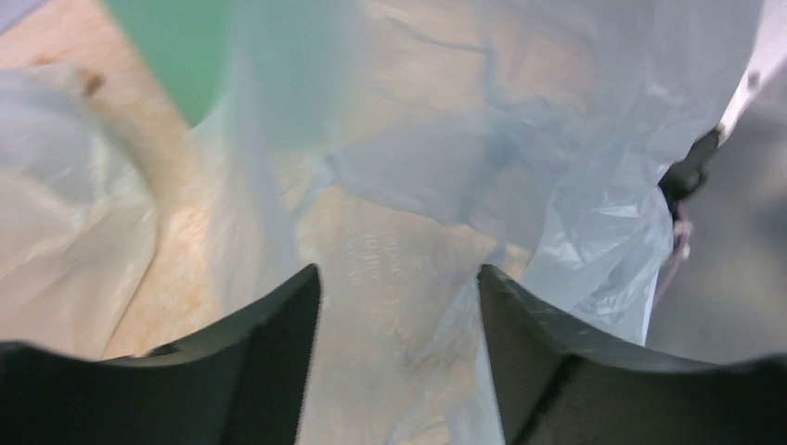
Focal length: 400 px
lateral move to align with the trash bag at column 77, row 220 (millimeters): left by 241
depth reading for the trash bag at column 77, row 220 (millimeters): 296
